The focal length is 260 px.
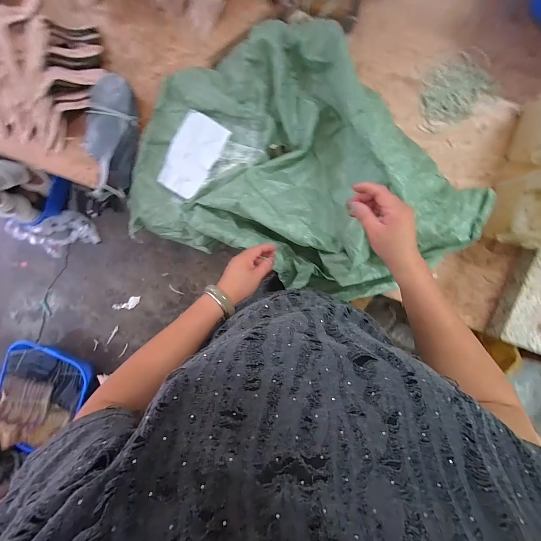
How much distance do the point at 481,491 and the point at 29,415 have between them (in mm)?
1891

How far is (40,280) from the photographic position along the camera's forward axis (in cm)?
161.0

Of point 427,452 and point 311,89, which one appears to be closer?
point 427,452

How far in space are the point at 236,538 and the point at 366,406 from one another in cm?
10.7

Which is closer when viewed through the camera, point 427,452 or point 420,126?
point 427,452

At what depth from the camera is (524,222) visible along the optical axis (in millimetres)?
493

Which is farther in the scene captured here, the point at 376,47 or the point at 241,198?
the point at 376,47

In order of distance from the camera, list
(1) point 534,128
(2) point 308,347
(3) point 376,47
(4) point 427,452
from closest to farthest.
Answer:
1. (4) point 427,452
2. (2) point 308,347
3. (1) point 534,128
4. (3) point 376,47

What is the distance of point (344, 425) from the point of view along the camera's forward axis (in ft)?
0.555

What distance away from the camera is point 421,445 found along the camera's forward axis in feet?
0.551

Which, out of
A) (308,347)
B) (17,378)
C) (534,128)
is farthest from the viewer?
(17,378)

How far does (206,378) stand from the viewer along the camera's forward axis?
188 mm

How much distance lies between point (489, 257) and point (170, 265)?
1402 mm

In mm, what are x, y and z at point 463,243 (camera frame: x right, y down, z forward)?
(340, -48, 449)

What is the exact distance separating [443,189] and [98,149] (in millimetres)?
794

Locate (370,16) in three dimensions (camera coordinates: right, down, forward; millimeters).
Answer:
(241, -611, 614)

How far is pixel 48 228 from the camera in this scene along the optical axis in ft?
5.034

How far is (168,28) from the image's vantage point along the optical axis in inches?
26.65

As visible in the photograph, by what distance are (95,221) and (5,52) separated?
1.040 meters

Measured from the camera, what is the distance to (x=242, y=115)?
0.635 meters

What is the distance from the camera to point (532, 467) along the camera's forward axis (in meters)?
0.168

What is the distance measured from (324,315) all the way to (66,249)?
1809mm

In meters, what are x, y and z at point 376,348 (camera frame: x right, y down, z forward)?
(0.099, 0.073, 0.239)
